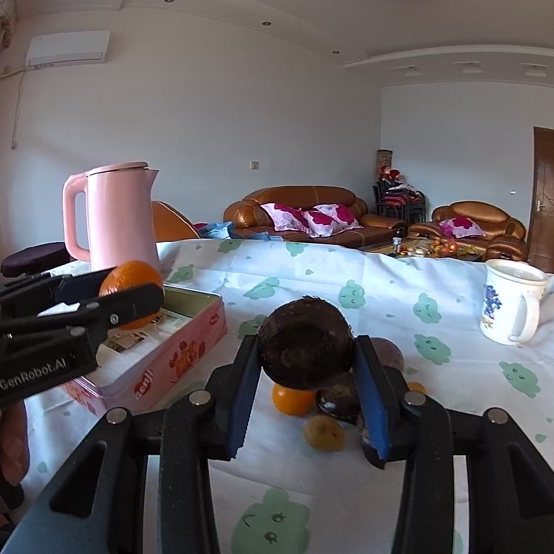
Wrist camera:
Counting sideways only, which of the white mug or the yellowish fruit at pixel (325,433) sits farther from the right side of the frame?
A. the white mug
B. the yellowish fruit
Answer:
B
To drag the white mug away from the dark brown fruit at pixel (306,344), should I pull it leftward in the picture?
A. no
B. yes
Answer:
A
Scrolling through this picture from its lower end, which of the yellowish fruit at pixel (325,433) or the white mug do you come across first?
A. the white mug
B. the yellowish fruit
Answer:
B
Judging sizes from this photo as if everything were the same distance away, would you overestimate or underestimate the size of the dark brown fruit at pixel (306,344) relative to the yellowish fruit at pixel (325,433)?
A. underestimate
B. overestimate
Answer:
B
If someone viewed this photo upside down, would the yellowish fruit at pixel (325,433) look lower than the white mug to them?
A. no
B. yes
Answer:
A
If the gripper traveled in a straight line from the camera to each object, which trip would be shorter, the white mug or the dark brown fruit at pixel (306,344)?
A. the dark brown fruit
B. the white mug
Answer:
A
